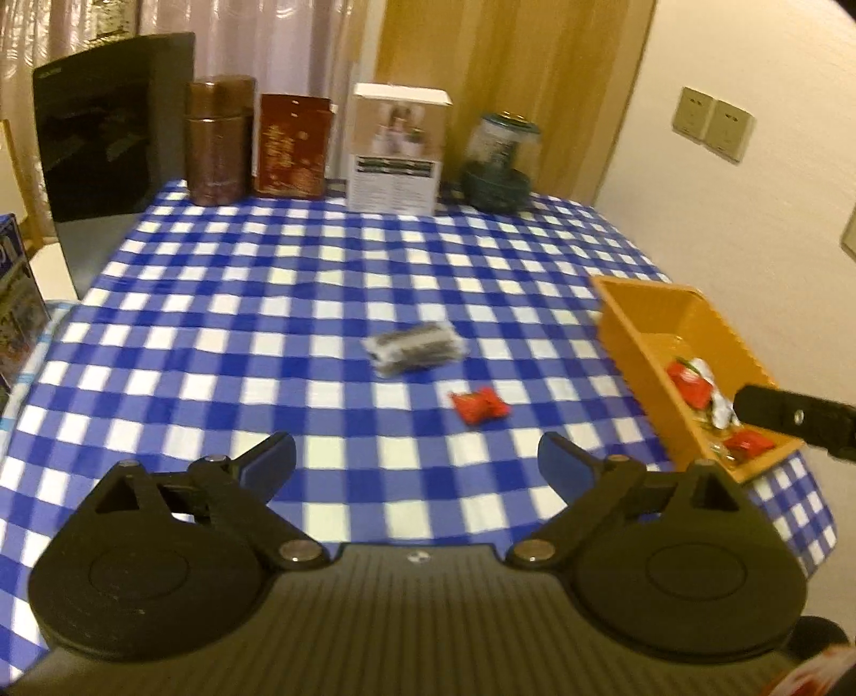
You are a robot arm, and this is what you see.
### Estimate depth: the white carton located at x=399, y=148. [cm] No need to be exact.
52

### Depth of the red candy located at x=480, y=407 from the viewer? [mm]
320

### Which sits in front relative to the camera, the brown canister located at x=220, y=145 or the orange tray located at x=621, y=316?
orange tray

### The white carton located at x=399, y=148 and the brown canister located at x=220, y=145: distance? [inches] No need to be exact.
10

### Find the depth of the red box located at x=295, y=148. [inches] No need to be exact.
21

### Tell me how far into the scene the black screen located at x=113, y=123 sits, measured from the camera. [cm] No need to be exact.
53

